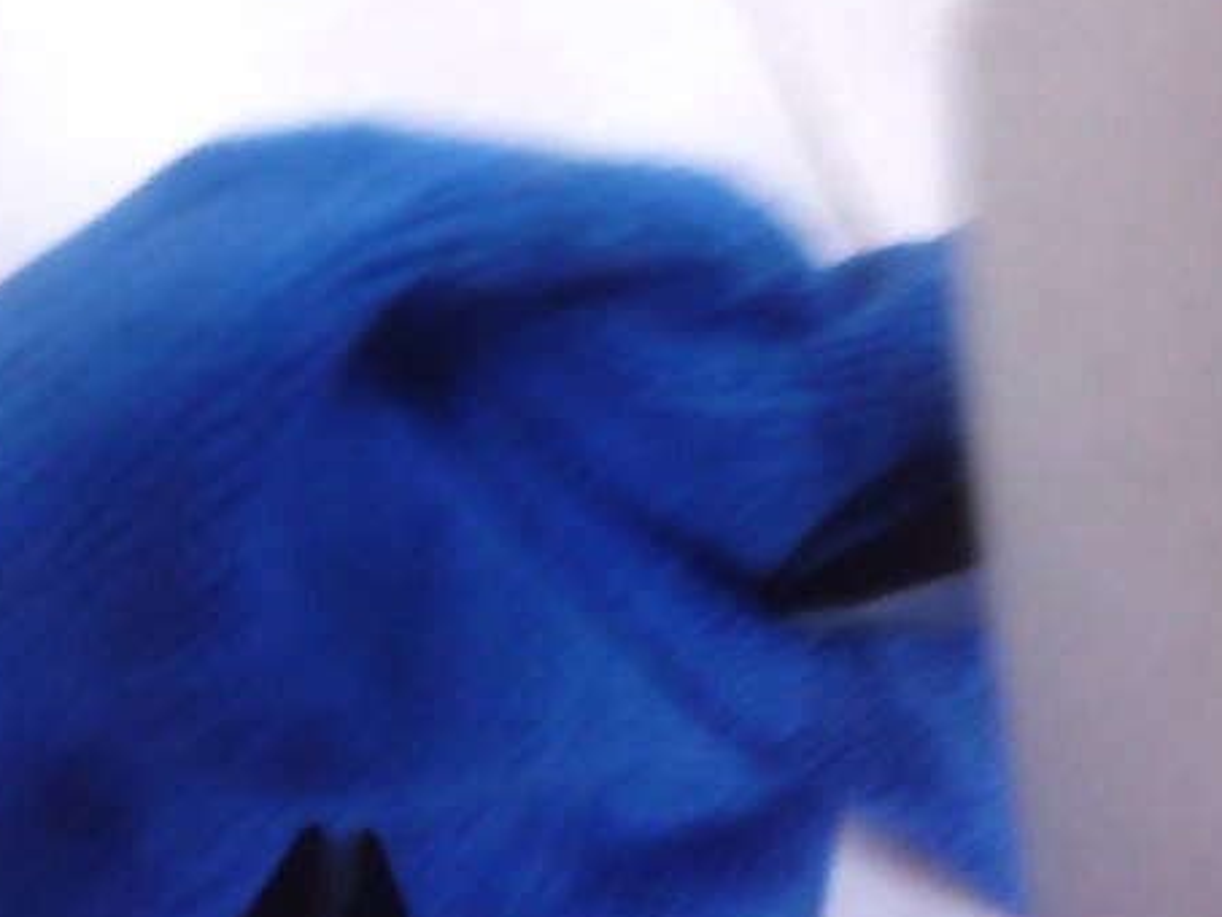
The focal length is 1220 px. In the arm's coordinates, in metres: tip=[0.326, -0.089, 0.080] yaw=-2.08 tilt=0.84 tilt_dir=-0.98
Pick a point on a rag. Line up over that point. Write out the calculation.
Rag: pixel (246, 597)
Spot straight below the gripper: (191, 784)
Offset right in the image ≈ 0.003 m
Offset up in the image ≈ 0.019 m
Image right, in the arm's axes = (cos(yaw), sin(yaw)) = (cos(-2.08), sin(-2.08)) = (-0.487, -0.873)
Image up, in the arm's axes = (-sin(yaw), cos(yaw)) = (0.873, -0.487)
Move = offset right × image right + offset up × image up = 0.003 × (-0.487, -0.873) + 0.019 × (0.873, -0.487) = (0.015, -0.012) m
New position = tip + move = (0.326, -0.089) + (0.015, -0.012) = (0.341, -0.101) m
Distance to move = √(0.015² + (-0.012)²) = 0.019 m
Already lined up (within 0.02 m)? 0.019 < 0.02, so yes
